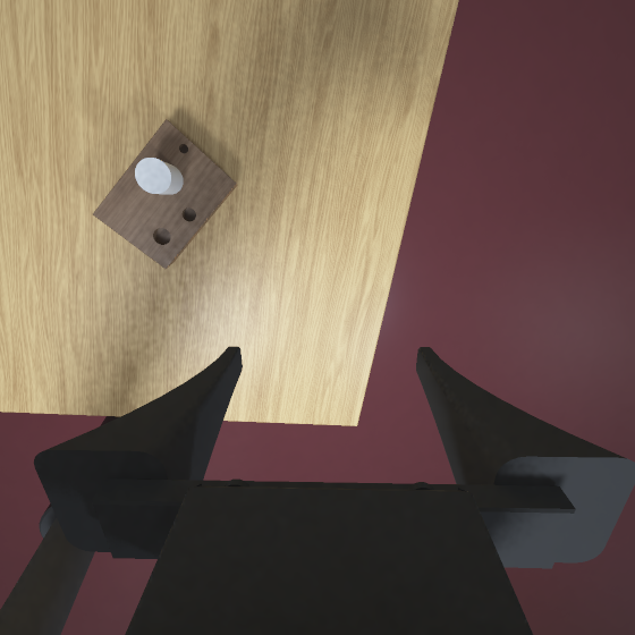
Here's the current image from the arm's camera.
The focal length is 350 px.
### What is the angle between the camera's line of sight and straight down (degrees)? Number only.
21

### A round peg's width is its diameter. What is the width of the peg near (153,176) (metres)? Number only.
0.03

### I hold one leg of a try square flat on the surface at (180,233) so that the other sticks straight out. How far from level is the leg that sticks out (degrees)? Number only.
90

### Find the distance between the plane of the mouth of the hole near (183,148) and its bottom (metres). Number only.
0.01

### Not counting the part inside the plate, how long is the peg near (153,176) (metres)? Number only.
0.06

